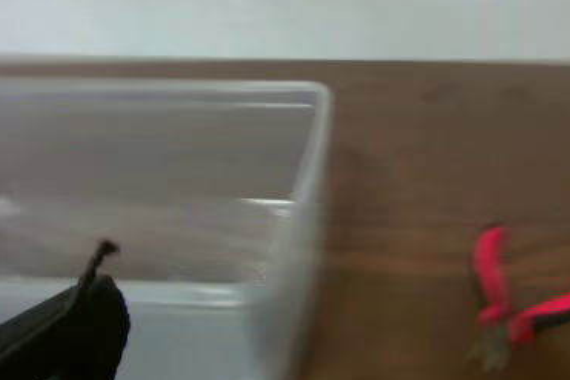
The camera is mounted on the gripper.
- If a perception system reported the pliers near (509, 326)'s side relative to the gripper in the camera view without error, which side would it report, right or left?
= right
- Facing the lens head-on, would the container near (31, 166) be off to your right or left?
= right
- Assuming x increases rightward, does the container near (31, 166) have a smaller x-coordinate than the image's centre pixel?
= yes
